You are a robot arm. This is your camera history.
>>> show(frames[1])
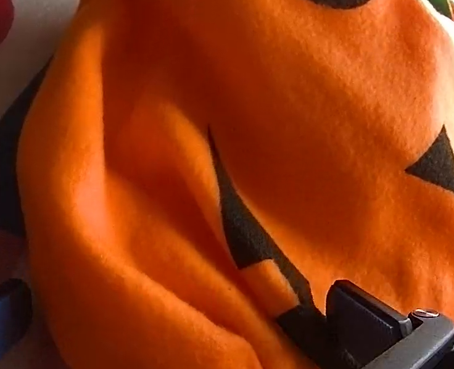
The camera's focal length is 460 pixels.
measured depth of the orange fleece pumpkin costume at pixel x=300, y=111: 0.17 m
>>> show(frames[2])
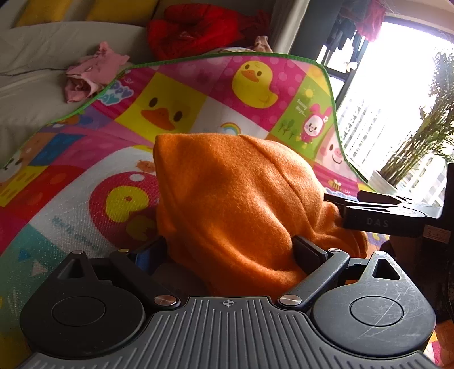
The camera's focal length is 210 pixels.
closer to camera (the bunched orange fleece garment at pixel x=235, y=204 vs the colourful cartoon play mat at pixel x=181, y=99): the bunched orange fleece garment
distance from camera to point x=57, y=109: 0.43 m
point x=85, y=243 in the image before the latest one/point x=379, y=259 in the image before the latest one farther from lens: point x=379, y=259 in the image before the latest one
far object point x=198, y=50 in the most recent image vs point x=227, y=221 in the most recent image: point x=198, y=50 in the most recent image
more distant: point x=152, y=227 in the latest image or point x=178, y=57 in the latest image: point x=178, y=57 in the latest image
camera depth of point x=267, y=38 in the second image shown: 0.79 m
